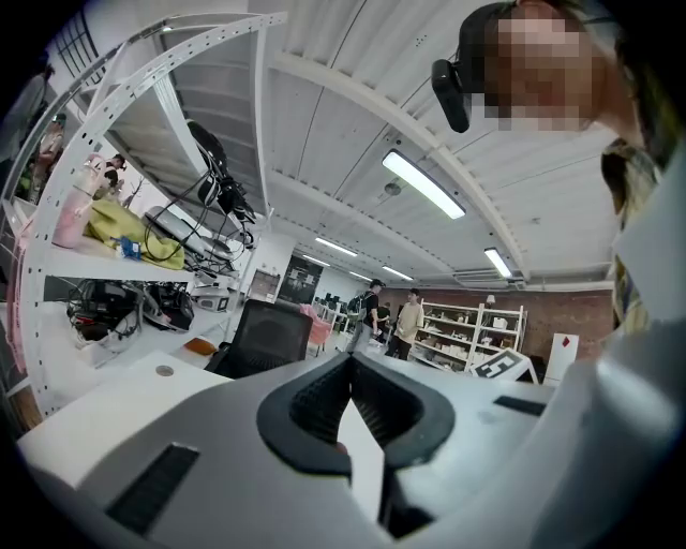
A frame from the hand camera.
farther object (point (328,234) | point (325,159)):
Point (328,234).
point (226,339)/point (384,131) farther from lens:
Point (226,339).
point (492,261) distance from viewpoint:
2.27 meters.
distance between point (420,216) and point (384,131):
1.57 meters.
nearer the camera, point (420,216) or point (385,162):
Point (385,162).
